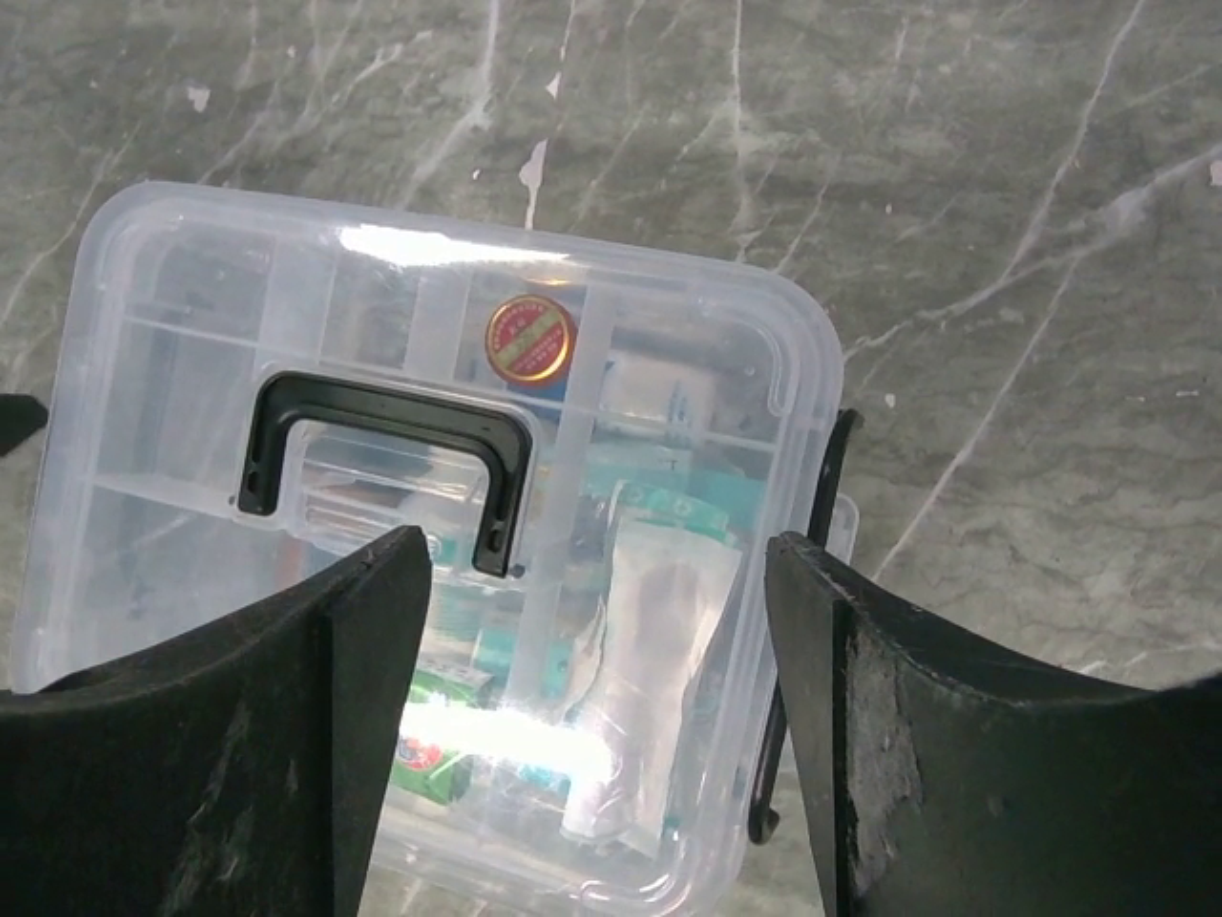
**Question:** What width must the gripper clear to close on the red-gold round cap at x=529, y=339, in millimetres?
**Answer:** 23 mm

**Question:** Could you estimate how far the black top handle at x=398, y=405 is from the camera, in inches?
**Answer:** 7.6 in

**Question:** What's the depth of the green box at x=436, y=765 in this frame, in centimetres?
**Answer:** 19.6 cm

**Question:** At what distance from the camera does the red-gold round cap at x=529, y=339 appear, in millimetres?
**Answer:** 187 mm

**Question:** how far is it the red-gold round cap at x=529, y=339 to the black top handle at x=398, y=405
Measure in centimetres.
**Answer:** 3.9 cm

